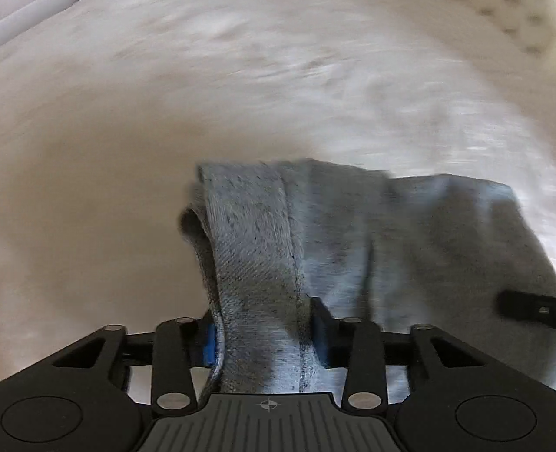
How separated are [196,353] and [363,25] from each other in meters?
0.737

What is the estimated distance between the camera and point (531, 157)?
548 millimetres

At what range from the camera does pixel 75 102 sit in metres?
0.286

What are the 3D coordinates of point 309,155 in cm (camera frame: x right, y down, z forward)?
(3.4, -7.4, 33.5)

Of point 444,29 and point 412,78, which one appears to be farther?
point 444,29

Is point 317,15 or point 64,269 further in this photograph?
point 317,15

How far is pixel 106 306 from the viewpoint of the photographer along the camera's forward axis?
0.206m

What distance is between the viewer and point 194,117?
0.320 meters

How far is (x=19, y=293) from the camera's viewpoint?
186 millimetres

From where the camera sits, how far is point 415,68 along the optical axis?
0.555 metres

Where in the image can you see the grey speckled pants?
(358, 245)

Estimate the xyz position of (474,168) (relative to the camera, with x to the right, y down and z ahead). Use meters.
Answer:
(0.301, -0.090, 0.426)

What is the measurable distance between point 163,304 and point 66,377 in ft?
0.537

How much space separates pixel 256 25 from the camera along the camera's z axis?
473mm

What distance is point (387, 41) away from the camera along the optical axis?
0.594m

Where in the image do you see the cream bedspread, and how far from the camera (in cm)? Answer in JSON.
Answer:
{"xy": [97, 158], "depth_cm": 26.3}

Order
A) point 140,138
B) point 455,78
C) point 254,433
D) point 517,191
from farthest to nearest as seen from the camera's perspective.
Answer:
1. point 455,78
2. point 517,191
3. point 140,138
4. point 254,433

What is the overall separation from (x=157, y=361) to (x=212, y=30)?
501 millimetres

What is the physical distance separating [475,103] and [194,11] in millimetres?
588
